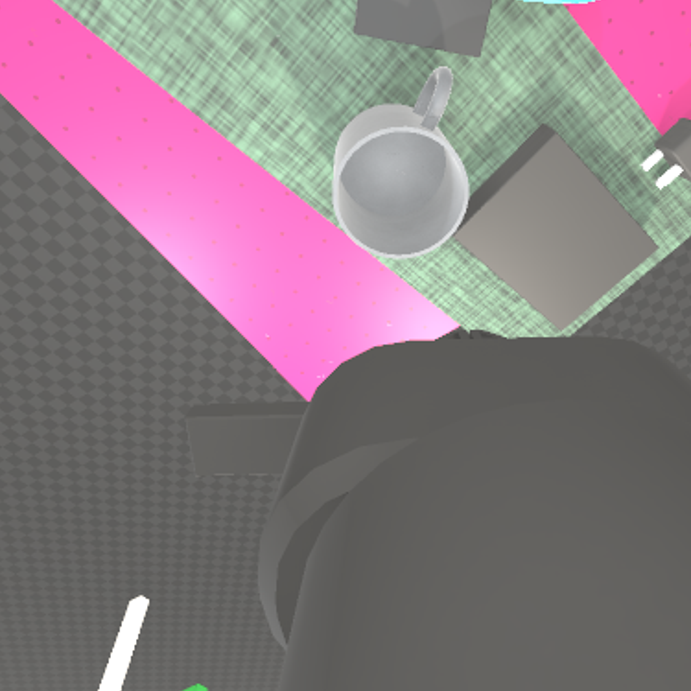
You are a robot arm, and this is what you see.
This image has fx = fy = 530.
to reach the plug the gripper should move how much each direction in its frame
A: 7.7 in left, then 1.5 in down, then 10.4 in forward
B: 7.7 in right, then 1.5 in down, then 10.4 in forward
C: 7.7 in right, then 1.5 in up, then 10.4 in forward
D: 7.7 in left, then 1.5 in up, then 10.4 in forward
C
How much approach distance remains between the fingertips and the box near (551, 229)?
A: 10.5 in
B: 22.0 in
A
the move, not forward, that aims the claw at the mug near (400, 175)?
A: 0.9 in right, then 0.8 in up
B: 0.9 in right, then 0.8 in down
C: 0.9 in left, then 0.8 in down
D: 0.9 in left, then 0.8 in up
D
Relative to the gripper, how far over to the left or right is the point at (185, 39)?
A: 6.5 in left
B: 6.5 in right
A
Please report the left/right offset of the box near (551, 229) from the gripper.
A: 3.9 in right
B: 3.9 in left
A
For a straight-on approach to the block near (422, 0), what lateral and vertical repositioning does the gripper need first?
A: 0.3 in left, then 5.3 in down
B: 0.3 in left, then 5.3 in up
B
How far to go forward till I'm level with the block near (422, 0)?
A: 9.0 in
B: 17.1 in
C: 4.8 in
A
